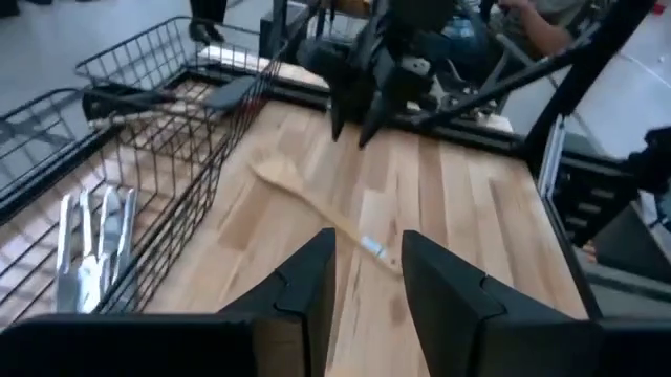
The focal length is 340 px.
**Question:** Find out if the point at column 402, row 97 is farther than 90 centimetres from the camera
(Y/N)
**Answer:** N

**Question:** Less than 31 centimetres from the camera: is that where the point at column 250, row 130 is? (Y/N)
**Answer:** N

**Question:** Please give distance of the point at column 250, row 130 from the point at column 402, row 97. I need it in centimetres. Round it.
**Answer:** Somewhere around 33 centimetres.

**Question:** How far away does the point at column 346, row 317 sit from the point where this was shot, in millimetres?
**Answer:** That's 380 millimetres.

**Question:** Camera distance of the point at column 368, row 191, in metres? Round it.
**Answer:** I'd estimate 0.55 metres.

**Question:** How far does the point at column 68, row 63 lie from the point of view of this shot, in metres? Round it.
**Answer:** 2.29 metres from the camera.

